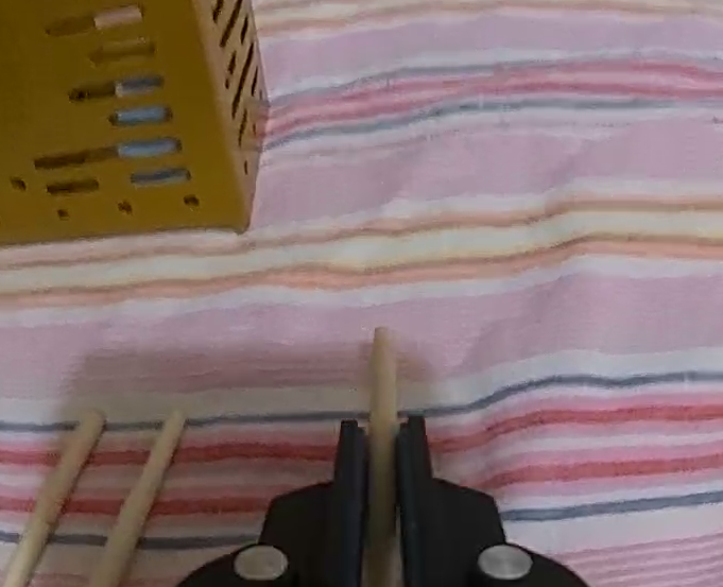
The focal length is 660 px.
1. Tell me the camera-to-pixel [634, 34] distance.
about 24.6cm
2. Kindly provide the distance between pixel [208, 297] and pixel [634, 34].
about 20.6cm
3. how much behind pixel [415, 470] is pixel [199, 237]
about 9.5cm
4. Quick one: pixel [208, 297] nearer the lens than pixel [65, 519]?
no
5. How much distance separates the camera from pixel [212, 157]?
about 18.1cm
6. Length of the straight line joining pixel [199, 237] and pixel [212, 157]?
about 2.7cm
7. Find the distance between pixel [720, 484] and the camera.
about 12.5cm
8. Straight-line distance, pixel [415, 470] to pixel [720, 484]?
about 7.7cm
